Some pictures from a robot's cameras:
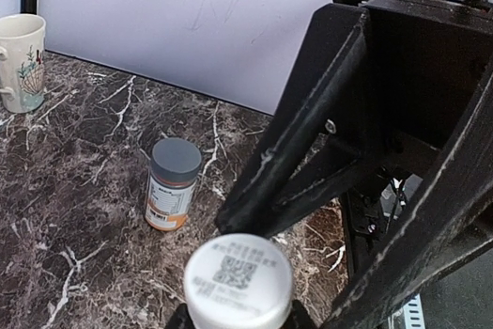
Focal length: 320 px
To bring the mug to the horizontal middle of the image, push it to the right.
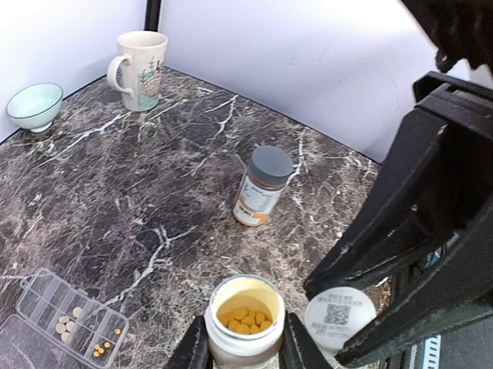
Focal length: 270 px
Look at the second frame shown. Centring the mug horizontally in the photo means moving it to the right.
